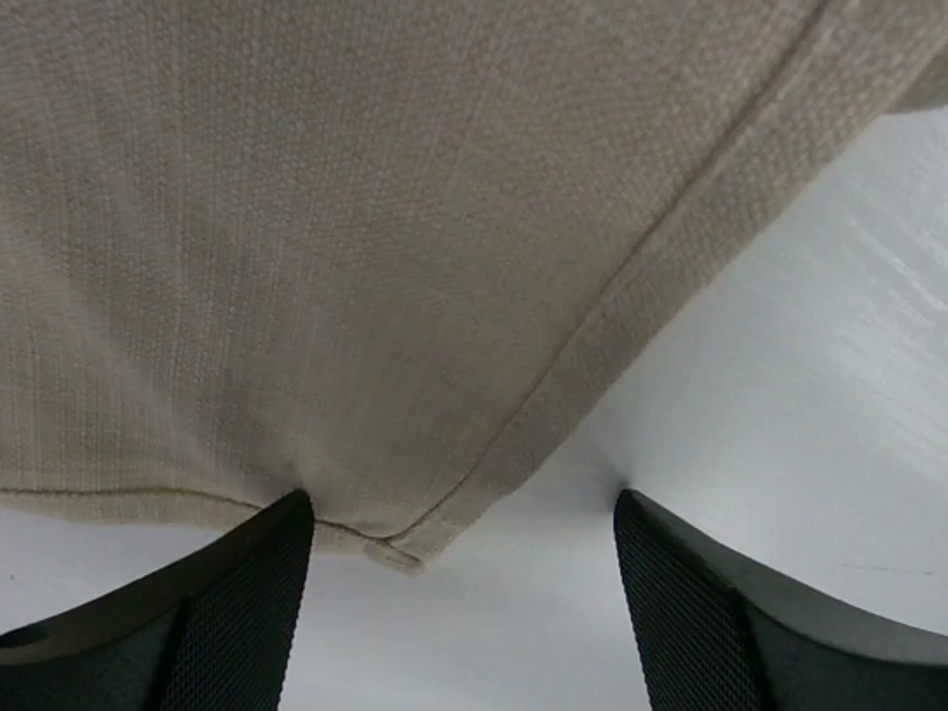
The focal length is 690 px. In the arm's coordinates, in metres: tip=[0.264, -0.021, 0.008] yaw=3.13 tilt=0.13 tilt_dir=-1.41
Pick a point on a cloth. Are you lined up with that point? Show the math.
Cloth: at (255, 251)
Spot straight below the gripper: (460, 501)
Offset right in the picture ~ -0.032 m
Offset up in the picture ~ 0.062 m
Picture right, in the arm's axes = (cos(yaw), sin(yaw)) = (cos(3.13), sin(3.13)) = (-1.000, 0.012)
Picture up, in the arm's axes = (-sin(yaw), cos(yaw)) = (-0.012, -1.000)
Move = offset right * picture right + offset up * picture up = -0.032 * (-1.000, 0.012) + 0.062 * (-0.012, -1.000) = (0.031, -0.062) m
New position = tip + move = (0.264, -0.021) + (0.031, -0.062) = (0.295, -0.083) m
Length of the move = sqrt(0.031**2 + (-0.062)**2) = 0.069 m
Lined up (within 0.02 m)? 0.069 >= 0.02, so no
